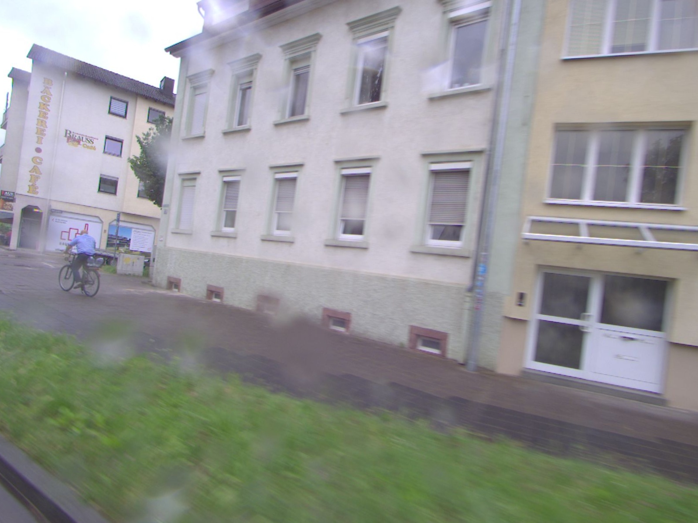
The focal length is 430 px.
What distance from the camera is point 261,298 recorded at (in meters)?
12.8

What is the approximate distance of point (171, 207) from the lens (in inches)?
655

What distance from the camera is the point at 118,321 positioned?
8.45 meters

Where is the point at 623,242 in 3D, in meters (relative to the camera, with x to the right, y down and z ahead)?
(4.29, -0.29, 6.61)

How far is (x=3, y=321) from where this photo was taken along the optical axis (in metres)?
6.04

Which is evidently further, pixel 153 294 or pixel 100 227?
pixel 100 227

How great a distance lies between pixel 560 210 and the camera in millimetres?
7906

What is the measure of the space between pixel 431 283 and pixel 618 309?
3.53m

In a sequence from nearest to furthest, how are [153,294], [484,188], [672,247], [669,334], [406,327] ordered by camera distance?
[672,247] → [669,334] → [484,188] → [406,327] → [153,294]

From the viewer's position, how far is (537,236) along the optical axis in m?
8.00

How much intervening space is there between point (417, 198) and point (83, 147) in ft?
99.3

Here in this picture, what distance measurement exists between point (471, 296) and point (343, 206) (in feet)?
14.3

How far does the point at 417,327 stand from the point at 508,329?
1963mm

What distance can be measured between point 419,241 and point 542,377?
3.68 m

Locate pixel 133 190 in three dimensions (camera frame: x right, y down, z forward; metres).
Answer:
(-16.14, -5.09, 32.97)

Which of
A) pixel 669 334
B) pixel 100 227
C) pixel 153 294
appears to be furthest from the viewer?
pixel 100 227

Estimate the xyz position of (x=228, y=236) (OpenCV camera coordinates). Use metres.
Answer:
(-3.89, -0.79, 14.13)

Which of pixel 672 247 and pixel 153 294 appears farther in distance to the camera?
pixel 153 294

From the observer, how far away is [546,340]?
8.02 metres

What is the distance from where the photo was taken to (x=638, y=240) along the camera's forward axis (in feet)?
24.3

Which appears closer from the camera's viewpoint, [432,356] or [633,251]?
[633,251]

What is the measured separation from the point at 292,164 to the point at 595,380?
912cm

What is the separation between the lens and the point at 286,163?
1273 centimetres
